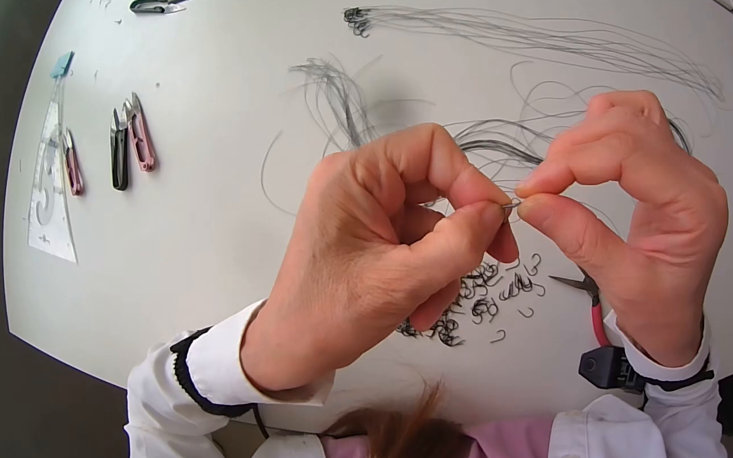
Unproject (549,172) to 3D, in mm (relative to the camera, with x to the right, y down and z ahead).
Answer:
(61, -19, 105)

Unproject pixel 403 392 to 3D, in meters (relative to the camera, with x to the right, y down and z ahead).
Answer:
(0.028, 0.137, 0.271)

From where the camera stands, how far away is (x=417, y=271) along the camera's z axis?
0.11 m

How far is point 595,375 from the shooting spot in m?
0.20

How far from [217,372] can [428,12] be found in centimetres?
32.9

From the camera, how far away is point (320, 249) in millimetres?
116

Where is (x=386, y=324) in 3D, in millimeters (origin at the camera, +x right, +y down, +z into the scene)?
(6, 32, 115)

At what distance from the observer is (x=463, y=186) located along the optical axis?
12.0cm

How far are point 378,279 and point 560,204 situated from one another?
66mm

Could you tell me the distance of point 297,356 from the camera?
11.4 cm

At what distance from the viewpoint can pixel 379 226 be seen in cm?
12.1

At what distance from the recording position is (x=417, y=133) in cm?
12.1

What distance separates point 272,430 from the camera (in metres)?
0.28

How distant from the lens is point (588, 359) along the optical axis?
212 mm

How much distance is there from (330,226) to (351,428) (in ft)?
0.73
